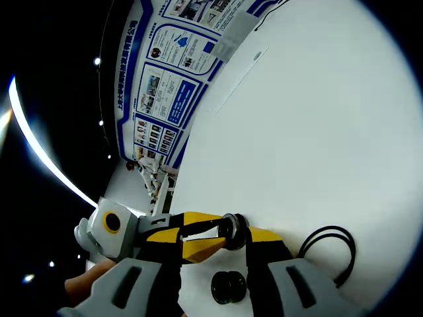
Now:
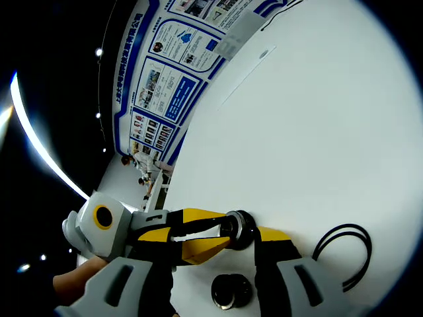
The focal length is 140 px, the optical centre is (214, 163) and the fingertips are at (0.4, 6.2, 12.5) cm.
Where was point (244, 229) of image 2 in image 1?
[238, 230]
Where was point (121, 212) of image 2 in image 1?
[128, 217]
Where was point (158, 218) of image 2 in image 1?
[162, 222]
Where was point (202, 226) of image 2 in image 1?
[202, 227]
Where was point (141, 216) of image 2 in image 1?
[147, 220]
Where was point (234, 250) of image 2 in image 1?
[229, 250]
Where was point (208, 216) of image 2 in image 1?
[206, 219]
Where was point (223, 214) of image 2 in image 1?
[220, 217]
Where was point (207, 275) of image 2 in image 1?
[207, 272]
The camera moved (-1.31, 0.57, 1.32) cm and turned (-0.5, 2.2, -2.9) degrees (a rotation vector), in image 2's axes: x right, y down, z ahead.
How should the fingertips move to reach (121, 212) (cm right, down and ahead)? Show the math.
In image 1: (128, 217)
Lens distortion: too large to triangulate
Depth by eye ≈ 13.3 cm
Right of the camera ≈ -11.1 cm
Down from the camera ≈ 5.8 cm
Offset = (right, down, depth) - fingertips = (-11.1, 5.8, 13.3) - (0.4, 6.2, 12.5) = (-11.5, -0.4, 0.8) cm
If I closed now, would that point be between the fingertips? no
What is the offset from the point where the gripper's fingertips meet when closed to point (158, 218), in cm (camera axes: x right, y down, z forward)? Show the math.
In image 1: (162, 222)
Lens distortion: too large to triangulate
Depth by eye ≈ 15.2 cm
Right of the camera ≈ -6.8 cm
Down from the camera ≈ 6.7 cm
Offset = (right, down, depth) - fingertips = (-6.8, 6.7, 15.2) - (0.4, 6.2, 12.5) = (-7.2, 0.5, 2.7) cm
If I closed now, would that point be between the fingertips? no
